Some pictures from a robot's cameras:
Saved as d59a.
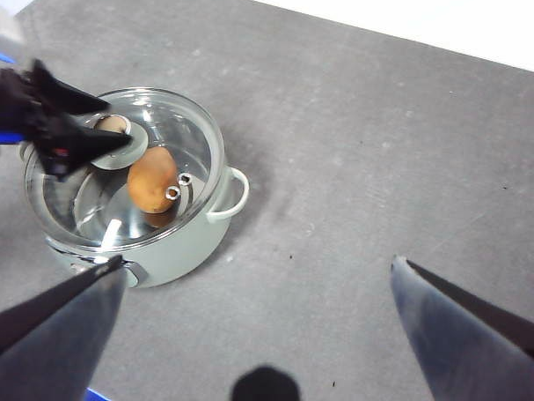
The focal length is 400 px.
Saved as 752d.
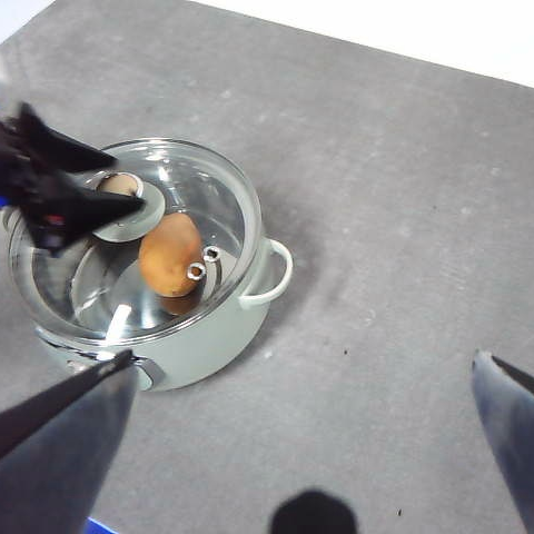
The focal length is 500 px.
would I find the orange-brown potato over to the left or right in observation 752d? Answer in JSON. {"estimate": "left"}
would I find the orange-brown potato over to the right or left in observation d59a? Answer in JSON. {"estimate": "left"}
